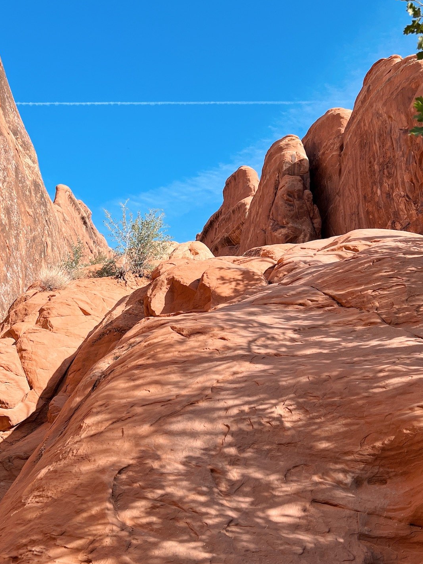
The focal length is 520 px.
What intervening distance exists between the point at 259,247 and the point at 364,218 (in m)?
7.34

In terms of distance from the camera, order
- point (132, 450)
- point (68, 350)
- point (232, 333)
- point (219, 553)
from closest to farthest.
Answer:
point (219, 553), point (132, 450), point (232, 333), point (68, 350)

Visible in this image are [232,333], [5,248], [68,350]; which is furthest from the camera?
[5,248]

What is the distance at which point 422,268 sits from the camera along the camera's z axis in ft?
18.2

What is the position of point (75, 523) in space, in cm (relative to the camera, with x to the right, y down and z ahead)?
(-79, 140, 298)

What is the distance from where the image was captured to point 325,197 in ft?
63.3

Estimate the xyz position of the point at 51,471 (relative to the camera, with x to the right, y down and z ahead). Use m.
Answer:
(-1.09, 1.29, 3.51)

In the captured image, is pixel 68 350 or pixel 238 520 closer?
pixel 238 520

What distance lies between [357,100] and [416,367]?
15.5 meters

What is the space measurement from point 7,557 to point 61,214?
3644 cm

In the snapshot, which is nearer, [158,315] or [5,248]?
[158,315]

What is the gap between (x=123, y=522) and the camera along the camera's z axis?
2.94 meters

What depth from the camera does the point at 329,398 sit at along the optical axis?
3.64m

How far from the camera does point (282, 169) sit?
1992 centimetres

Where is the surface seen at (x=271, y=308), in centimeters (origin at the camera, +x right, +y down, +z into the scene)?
(62, 27, 540)

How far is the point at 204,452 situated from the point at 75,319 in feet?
32.9

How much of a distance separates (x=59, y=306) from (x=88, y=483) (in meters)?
10.2

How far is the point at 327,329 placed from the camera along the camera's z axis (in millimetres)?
4847

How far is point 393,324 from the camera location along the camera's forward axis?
4.85 m

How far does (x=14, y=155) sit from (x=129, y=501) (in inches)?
695

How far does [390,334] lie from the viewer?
4.55 m

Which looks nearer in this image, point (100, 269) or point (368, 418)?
point (368, 418)

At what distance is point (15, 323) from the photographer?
13.0m
